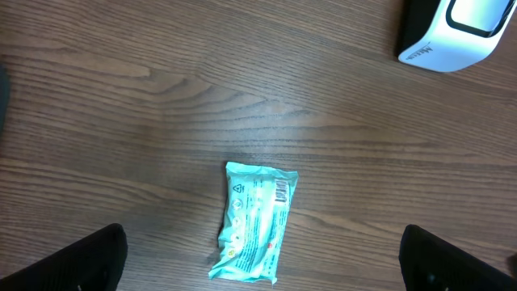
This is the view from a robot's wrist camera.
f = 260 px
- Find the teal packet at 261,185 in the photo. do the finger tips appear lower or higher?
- Lower
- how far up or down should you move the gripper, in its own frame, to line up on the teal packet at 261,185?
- Down: 92 millimeters
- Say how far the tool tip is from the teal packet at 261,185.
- Approx. 192 millimeters
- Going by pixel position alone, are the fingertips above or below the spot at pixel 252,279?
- Above
